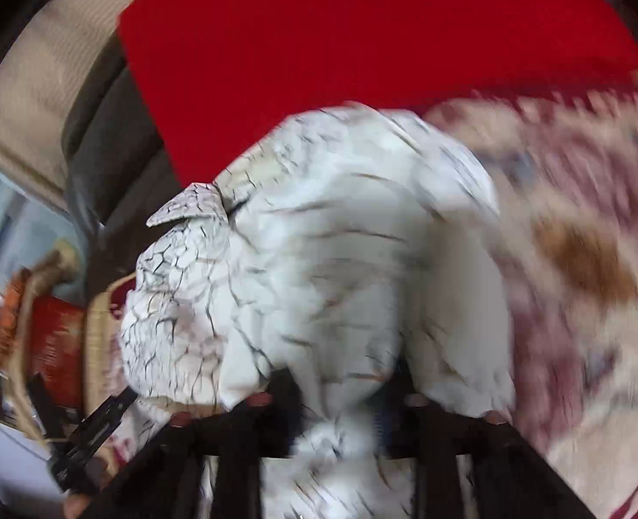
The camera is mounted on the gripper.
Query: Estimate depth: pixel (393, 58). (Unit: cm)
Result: 21.4 cm.
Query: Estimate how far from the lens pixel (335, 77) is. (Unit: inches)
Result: 9.5 in.
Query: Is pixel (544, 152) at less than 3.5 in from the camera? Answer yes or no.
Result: No.
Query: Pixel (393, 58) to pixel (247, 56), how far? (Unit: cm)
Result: 15.9 cm.
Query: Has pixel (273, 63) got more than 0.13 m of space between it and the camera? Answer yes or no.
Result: Yes.
